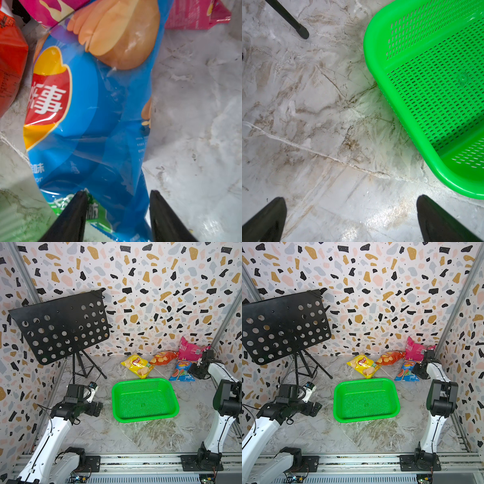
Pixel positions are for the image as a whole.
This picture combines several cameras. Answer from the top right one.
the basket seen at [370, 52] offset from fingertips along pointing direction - 0.13 m.
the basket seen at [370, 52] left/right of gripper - Right.
